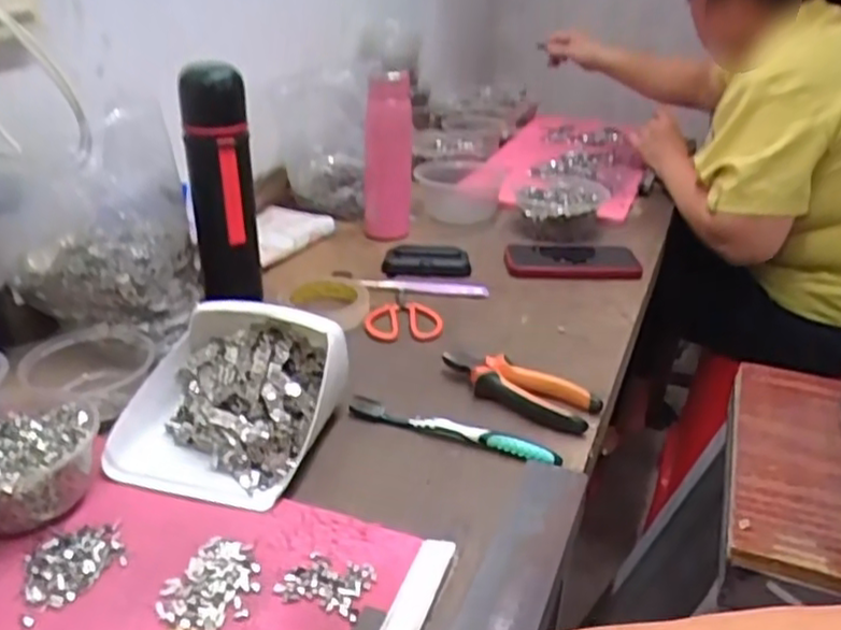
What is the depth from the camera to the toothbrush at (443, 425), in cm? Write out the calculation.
Edges: (349, 403), (562, 460)
Physical size parallel to the image plane ~ 18.6 cm
Size in pixels = sqrt((562 - 349)**2 + (460 - 403)**2) = 220 px
Focal length ~ 740 px
Distance = focal length * physical size / size in pixels = 740 * 18.6 / 220 = 62.6 cm
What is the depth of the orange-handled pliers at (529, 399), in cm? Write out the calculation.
Edges: (444, 352), (599, 412)
Physical size parallel to the image plane ~ 15.2 cm
Size in pixels = sqrt((599 - 444)**2 + (412 - 352)**2) = 166 px
Distance = focal length * physical size / size in pixels = 740 * 15.2 / 166 = 67.8 cm
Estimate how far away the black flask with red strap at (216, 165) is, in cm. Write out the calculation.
Edges: (208, 60), (231, 299)
Physical size parallel to the image plane ~ 25.2 cm
Size in pixels = sqrt((231 - 208)**2 + (299 - 60)**2) = 240 px
Distance = focal length * physical size / size in pixels = 740 * 25.2 / 240 = 77.7 cm
